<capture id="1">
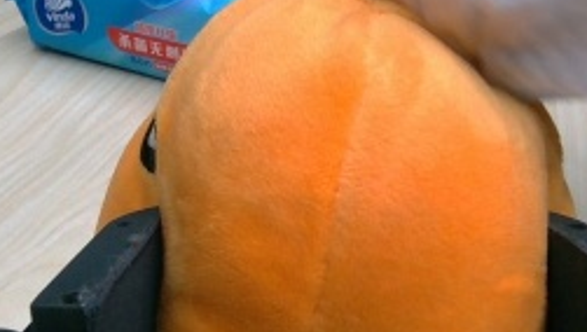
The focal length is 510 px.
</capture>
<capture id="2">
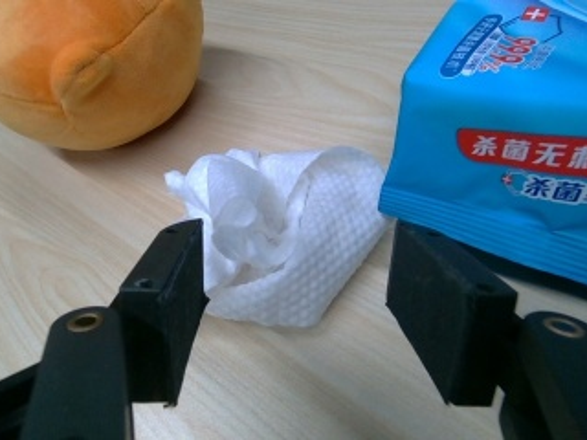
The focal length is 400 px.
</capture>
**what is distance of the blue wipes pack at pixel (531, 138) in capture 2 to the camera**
I'd estimate 11.3 cm.

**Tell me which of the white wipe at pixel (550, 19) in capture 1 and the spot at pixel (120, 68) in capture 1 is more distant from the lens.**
It would be the spot at pixel (120, 68) in capture 1.

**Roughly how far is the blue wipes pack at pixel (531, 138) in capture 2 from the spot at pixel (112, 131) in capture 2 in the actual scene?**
Best guess: 18.5 cm.

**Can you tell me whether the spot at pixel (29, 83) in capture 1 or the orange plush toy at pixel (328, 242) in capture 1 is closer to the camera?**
It looks like the orange plush toy at pixel (328, 242) in capture 1 is nearer.

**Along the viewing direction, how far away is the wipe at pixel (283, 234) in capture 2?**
Depth: 15.5 cm.

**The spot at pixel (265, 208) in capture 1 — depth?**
Roughly 7.2 cm from the viewpoint.

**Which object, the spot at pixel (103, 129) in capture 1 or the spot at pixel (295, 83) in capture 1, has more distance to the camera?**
I'd go with the spot at pixel (103, 129) in capture 1.

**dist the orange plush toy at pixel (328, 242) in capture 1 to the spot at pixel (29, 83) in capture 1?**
I'd say 28.2 cm.

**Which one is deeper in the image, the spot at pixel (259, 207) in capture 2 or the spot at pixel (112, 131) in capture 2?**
That's the spot at pixel (112, 131) in capture 2.

